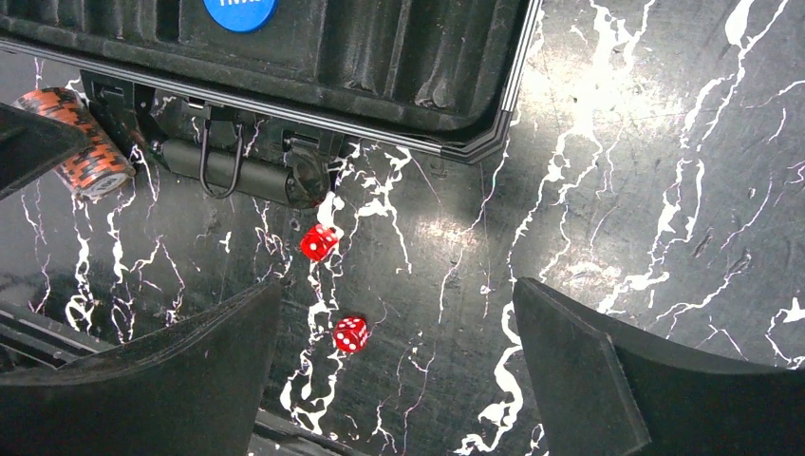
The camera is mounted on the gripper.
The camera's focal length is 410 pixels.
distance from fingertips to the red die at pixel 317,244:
11.9 cm
